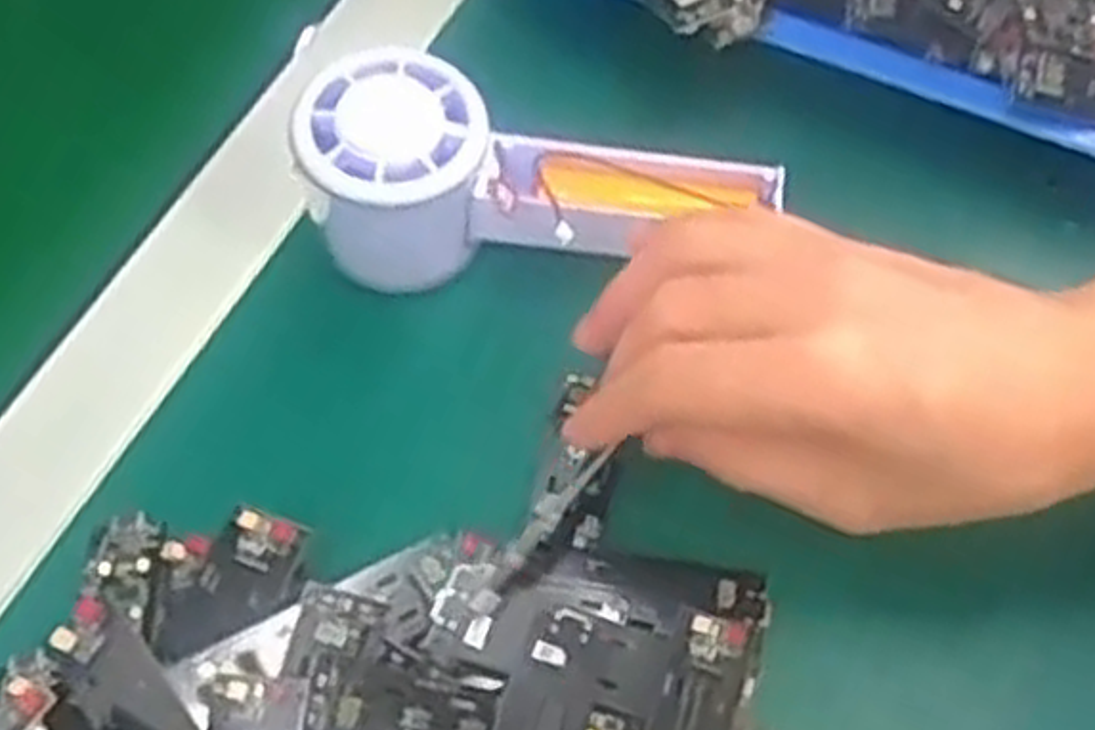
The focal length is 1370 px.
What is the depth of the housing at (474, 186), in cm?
43.6
